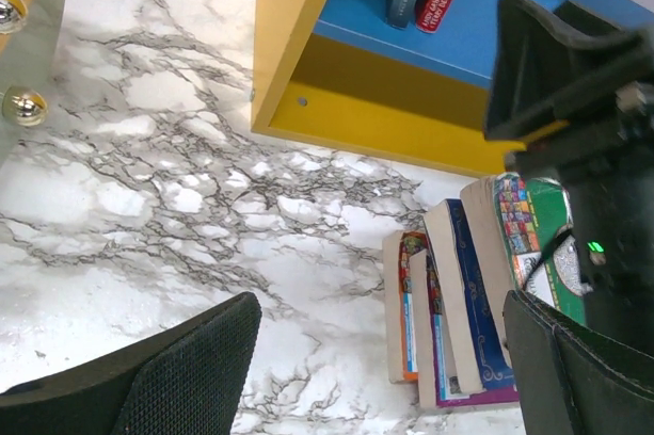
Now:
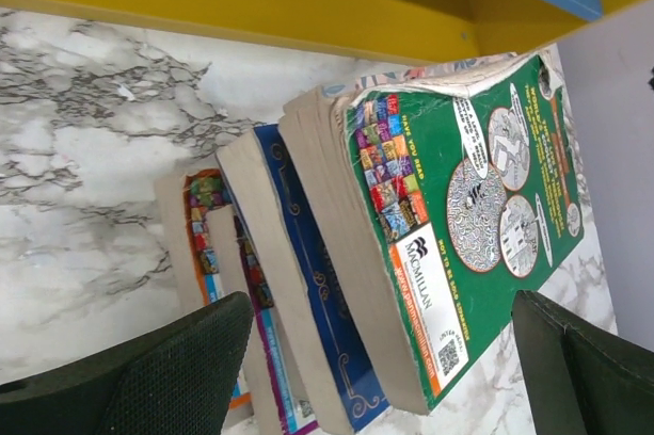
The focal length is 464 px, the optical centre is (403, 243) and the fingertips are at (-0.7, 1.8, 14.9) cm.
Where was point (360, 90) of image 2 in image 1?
[501, 173]
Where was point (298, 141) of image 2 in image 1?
[468, 201]
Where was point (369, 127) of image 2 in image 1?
[506, 192]
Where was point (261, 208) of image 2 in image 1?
[444, 242]
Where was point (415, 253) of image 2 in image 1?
[529, 265]
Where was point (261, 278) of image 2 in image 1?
[437, 295]
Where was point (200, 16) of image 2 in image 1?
[420, 155]
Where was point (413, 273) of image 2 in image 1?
[526, 275]
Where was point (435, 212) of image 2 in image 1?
[545, 247]
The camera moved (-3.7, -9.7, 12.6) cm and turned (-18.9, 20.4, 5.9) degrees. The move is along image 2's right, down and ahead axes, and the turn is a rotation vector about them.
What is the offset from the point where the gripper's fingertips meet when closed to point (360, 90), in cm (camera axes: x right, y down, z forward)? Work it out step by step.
Match in image 1: (501, 173)
Lens distortion: small
With the camera's turn undone = (501, 173) rotated by (18.9, -20.4, -5.9) degrees = (317, 0)
Parallax in y = 0 - 90 = -90 px
Pixels from centre = 0 - 243 = -243 px
Depth = (focal length * move down - pixels from centre * move ahead) / parallax = (464 * (-9.7) - (-243) * 12.6) / (-90) = (-4500.8 - (-3061.8)) / (-90) = -1439 / (-90) = 16.0 cm
Right of the camera = (x - centre x) * depth / focal length = (360 - 403) * 16.0 / 464 = -1.5 cm
Down from the camera = (y - centre y) * depth / focal length = (90 - 243) * 16.0 / 464 = -5.3 cm
From the fingertips = (right, down, depth) - fingertips = (-1.5, -5.3, 16.0) - (-0.7, 1.8, 14.9) = (-0.8, -7.1, 1.1) cm
Between the fingers? no
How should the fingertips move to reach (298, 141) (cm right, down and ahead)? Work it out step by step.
Match in image 1: (468, 201)
Lens distortion: small
With the camera's turn undone = (468, 201) rotated by (18.9, -20.4, -5.9) degrees = (284, 34)
Parallax in y = 34 - 141 = -107 px
Pixels from centre = 34 - 243 = -209 px
Depth = (focal length * move down - pixels from centre * move ahead) / parallax = (464 * (-9.7) - (-209) * 12.6) / (-107) = (-4500.8 - (-2633.4)) / (-107) = -1867.4 / (-107) = 17.5 cm
Right of the camera = (x - centre x) * depth / focal length = (298 - 403) * 17.5 / 464 = -4.0 cm
Down from the camera = (y - centre y) * depth / focal length = (141 - 243) * 17.5 / 464 = -3.8 cm
From the fingertips = (right, down, depth) - fingertips = (-4.0, -3.8, 17.5) - (-0.7, 1.8, 14.9) = (-3.3, -5.6, 2.6) cm
Between the fingers? no
